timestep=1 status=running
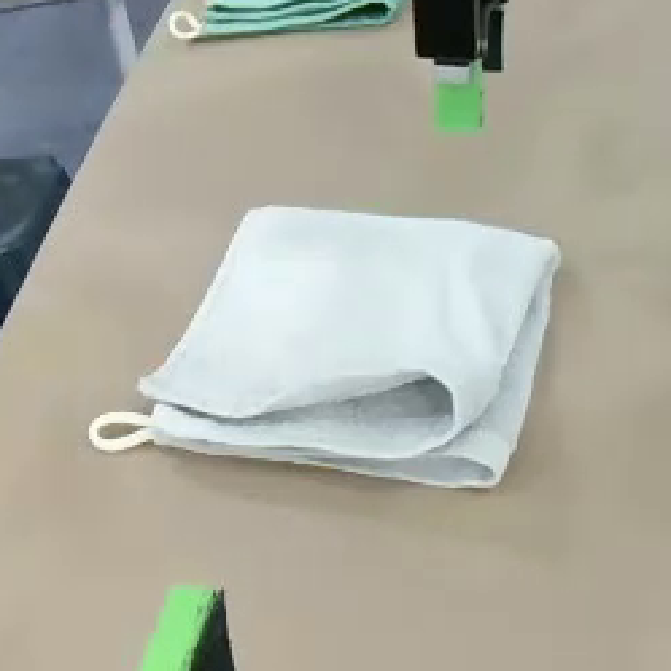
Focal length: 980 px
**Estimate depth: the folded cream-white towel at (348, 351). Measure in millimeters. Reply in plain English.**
Relative to the camera, the folded cream-white towel at (348, 351) sits at a depth of 511 mm.

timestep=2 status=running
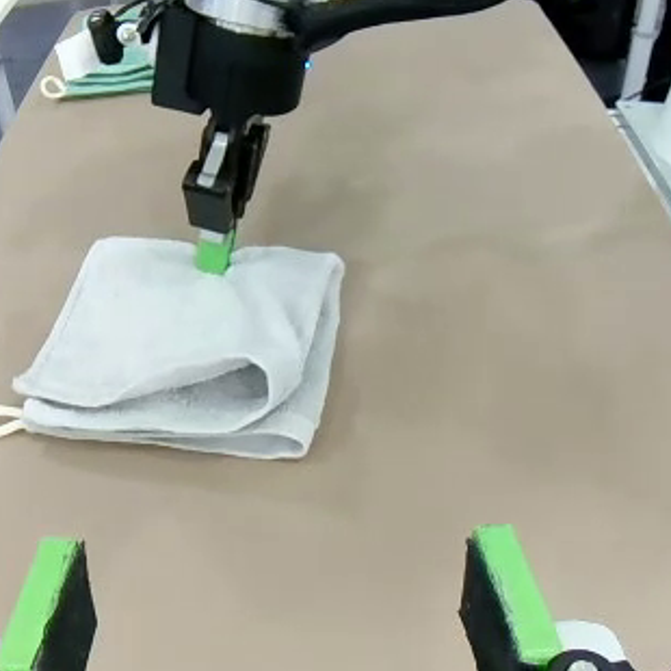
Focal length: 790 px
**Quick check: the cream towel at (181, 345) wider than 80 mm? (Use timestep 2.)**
Yes

